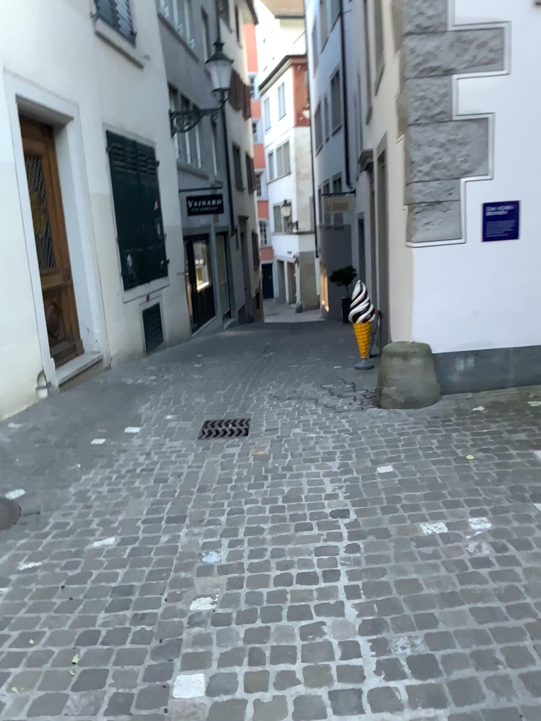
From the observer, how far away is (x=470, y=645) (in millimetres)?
1824

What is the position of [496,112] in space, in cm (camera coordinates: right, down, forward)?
(162, -172, 428)

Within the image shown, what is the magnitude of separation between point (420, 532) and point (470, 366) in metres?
2.38

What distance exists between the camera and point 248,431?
430 cm

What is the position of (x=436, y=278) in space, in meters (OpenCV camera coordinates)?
(1.27, -0.56, 4.53)

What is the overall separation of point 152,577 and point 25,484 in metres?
1.46

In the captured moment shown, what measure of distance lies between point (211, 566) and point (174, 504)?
2.36ft

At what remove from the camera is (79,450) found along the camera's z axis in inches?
161

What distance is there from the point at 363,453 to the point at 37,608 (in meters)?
2.00

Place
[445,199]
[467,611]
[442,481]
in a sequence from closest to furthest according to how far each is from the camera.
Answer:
[467,611]
[442,481]
[445,199]

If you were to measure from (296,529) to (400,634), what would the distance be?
2.82ft

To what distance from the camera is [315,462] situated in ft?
11.7

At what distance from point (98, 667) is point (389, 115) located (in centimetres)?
413

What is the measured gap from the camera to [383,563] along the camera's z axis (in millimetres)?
2340

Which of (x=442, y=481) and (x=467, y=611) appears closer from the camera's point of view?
(x=467, y=611)

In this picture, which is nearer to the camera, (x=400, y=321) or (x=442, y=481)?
(x=442, y=481)

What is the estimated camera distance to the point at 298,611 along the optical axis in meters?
2.10

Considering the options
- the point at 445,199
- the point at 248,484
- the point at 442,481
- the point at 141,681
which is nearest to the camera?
the point at 141,681

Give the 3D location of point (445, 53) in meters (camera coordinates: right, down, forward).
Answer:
(1.23, -2.10, 4.19)

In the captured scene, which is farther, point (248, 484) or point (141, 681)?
point (248, 484)

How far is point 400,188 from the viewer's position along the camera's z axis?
445cm

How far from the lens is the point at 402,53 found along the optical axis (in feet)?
13.9

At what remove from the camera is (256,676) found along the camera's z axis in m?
1.81
